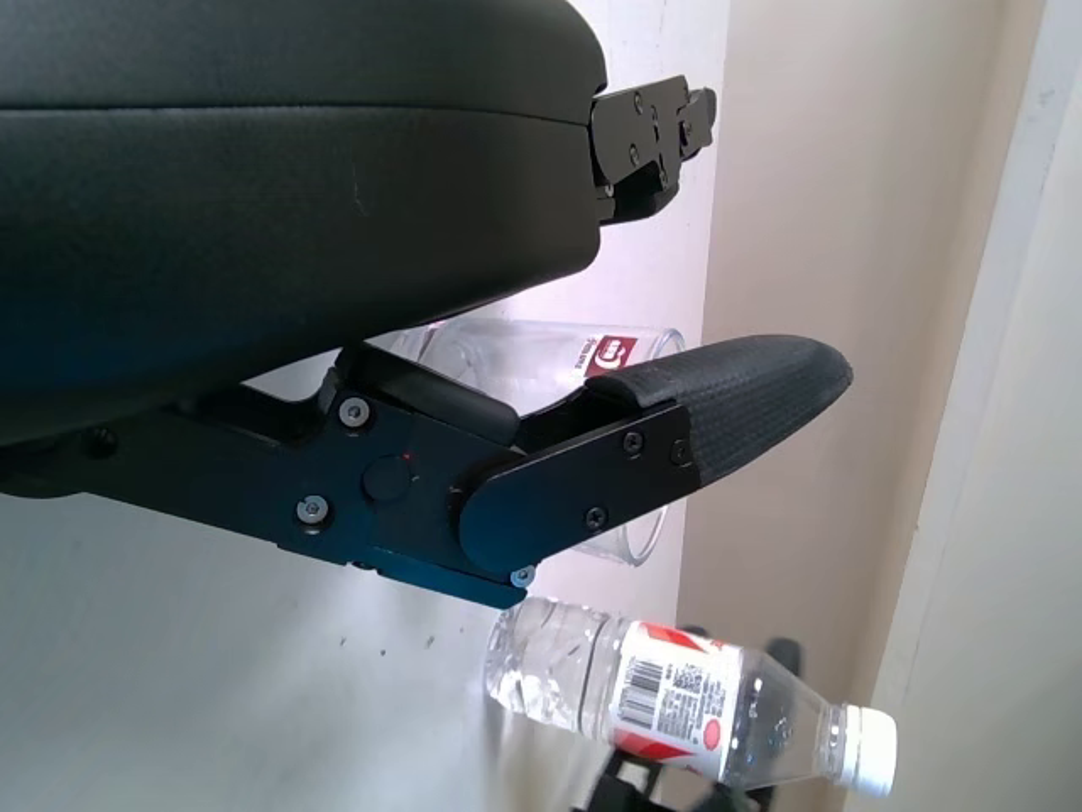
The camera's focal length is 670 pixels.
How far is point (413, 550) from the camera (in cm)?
10.1
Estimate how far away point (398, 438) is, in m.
0.10
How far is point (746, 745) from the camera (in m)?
0.28
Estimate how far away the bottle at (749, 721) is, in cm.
29.1
